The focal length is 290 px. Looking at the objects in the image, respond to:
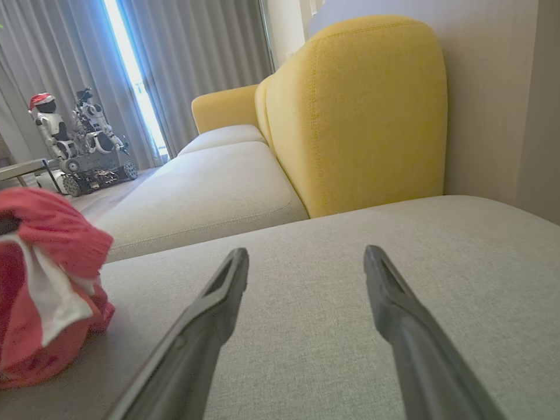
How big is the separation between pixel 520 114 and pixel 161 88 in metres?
3.826

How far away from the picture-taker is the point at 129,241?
660 mm

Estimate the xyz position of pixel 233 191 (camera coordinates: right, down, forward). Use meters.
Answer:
(-0.121, -0.048, 0.774)

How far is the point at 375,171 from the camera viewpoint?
0.599 meters

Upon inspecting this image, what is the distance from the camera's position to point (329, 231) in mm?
419

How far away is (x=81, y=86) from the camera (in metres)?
3.487

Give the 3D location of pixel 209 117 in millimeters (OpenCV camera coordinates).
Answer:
(-673, -888, 2911)

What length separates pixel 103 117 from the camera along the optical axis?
10.661 feet

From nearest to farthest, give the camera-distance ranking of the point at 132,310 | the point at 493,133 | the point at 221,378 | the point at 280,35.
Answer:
the point at 221,378
the point at 132,310
the point at 493,133
the point at 280,35

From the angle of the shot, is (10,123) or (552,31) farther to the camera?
(10,123)

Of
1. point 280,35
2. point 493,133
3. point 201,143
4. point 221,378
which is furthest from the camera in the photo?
point 280,35

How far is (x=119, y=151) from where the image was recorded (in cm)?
331.6

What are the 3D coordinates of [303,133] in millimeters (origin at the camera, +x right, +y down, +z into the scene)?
(49, -160, 617)

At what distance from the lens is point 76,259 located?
0.665 ft

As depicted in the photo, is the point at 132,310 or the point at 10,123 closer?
the point at 132,310

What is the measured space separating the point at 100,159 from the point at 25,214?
11.635 ft

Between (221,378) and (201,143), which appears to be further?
(201,143)

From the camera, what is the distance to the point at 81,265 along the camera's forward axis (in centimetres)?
20.5

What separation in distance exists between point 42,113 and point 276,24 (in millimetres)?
2646

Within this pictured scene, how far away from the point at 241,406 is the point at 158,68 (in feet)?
13.113

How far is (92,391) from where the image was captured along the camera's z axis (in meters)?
0.229

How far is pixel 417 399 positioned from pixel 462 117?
64.2 cm

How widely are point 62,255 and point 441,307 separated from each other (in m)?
0.295
